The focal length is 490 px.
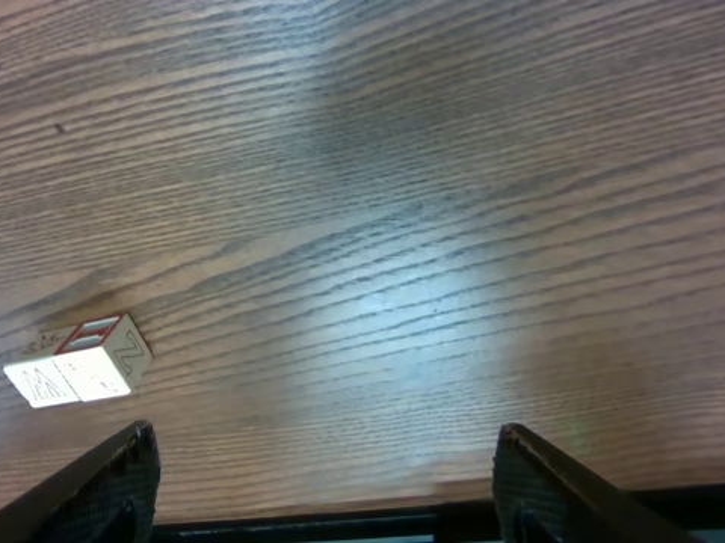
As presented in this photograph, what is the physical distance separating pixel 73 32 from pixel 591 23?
192 millimetres

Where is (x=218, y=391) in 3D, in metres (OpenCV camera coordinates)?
(-0.082, 0.068, 0.272)

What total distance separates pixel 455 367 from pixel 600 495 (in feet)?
0.621

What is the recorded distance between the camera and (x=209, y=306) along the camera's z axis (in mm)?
243

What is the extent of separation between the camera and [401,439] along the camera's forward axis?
0.284 meters

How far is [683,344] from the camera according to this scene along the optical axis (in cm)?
24.2

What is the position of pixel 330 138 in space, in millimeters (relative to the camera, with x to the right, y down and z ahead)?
(-14, -54, 198)

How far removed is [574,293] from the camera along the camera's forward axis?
23.0cm

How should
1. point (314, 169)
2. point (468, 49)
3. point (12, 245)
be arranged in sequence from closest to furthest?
1. point (468, 49)
2. point (314, 169)
3. point (12, 245)

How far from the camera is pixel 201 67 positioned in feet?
0.609

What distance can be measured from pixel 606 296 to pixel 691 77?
94 millimetres

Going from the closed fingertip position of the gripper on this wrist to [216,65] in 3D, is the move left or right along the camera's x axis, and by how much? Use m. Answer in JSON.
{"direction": "left", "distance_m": 0.049}

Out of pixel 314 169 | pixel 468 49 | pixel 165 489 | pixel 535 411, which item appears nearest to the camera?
pixel 468 49

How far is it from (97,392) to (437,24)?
0.743 feet

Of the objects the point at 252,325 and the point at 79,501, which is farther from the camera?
the point at 252,325

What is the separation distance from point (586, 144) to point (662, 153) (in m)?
0.029

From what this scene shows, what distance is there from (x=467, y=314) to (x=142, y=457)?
17.8 centimetres

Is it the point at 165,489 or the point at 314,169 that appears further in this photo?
the point at 165,489

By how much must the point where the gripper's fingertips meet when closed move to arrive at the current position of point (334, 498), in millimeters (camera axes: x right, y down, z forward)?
(-11, 112, 221)

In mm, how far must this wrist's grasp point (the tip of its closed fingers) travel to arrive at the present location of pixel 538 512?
39

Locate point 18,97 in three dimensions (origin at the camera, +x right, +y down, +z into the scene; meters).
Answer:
(-0.144, -0.073, 0.193)

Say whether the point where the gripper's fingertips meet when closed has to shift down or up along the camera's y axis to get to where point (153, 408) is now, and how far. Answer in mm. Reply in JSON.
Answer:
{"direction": "down", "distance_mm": 47}

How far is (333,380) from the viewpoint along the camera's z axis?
26.4cm

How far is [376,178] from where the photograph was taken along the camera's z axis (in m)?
0.206

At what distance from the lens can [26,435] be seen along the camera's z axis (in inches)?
11.87

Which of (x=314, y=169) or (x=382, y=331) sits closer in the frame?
(x=314, y=169)

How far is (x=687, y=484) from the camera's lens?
0.944ft
